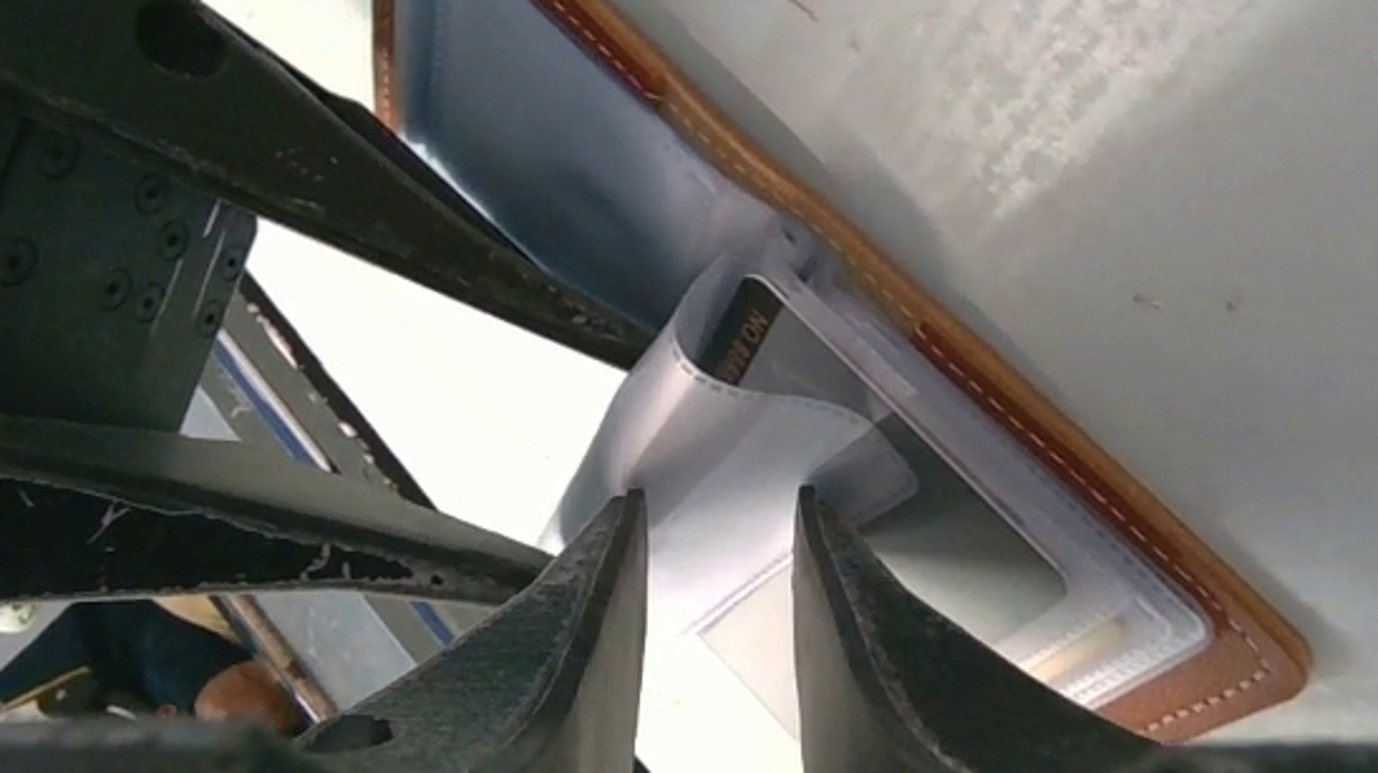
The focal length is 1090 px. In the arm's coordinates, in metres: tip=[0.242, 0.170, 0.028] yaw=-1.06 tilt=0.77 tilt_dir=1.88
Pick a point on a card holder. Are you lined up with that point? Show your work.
Card holder: pixel (545, 107)
Going straight down, the gripper lands at: (736, 504)
Error right in the image ≈ -0.045 m
Error up in the image ≈ 0.040 m
Image right, in the arm's axes = (cos(yaw), sin(yaw)) = (cos(-1.06), sin(-1.06)) = (0.489, -0.872)
Image up, in the arm's axes = (-sin(yaw), cos(yaw)) = (0.872, 0.489)
Move = error right × image right + error up × image up = -0.045 × (0.489, -0.872) + 0.040 × (0.872, 0.489) = (0.013, 0.059) m
Goal = tip + move = (0.242, 0.170) + (0.013, 0.059) = (0.255, 0.229) m
Distance to move = √(0.013² + 0.059²) = 0.060 m
Lined up (within 0.02 m)? 0.060 ≥ 0.02, so no
